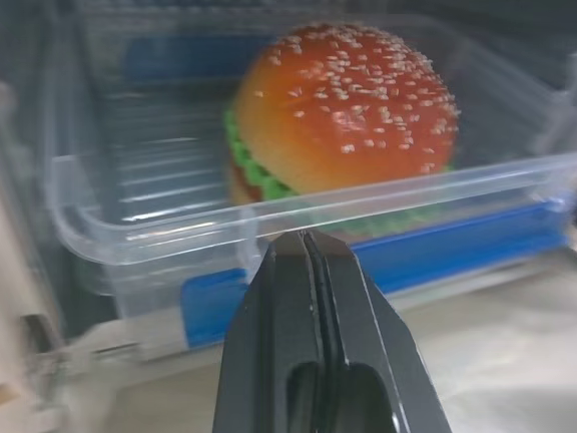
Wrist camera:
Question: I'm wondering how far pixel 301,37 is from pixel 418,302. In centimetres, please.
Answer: around 14.4cm

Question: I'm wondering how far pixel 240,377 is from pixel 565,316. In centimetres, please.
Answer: around 21.6cm

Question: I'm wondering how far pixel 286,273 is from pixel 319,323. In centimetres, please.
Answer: around 1.2cm

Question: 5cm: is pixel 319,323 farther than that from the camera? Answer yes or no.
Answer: yes

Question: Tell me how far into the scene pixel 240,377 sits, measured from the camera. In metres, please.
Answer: around 0.060m

